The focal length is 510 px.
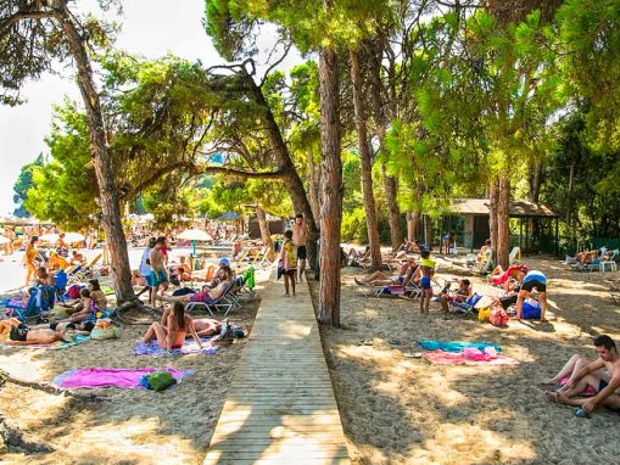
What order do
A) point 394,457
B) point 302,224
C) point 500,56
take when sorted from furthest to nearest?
point 302,224
point 500,56
point 394,457

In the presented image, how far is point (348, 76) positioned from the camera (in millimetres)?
18172

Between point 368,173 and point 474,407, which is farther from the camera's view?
point 368,173

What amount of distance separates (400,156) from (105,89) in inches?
317

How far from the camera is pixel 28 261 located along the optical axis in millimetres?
16084

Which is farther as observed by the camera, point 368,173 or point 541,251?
point 541,251

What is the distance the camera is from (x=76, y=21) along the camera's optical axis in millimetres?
10795

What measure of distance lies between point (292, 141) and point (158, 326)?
1014 cm

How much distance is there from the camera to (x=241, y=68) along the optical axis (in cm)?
1458

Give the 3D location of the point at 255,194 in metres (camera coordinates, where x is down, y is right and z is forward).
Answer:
(-1.79, -2.54, 23.79)

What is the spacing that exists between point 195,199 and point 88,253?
7.19m

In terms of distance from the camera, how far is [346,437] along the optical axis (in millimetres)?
5095

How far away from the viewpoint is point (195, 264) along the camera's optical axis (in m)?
20.3

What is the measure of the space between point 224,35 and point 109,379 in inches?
501

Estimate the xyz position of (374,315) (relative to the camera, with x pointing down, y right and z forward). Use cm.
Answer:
(179, 139, 1102)

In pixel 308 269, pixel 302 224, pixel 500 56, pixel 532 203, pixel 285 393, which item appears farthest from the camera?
pixel 532 203

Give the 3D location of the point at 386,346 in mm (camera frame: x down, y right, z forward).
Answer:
(1906, 1289, 8587)

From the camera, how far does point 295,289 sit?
1289 centimetres

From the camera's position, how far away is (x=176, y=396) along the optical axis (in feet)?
20.8

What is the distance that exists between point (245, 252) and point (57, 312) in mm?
14078

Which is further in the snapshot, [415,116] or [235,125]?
[415,116]

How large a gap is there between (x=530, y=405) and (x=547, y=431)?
704 mm

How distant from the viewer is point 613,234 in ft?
89.8
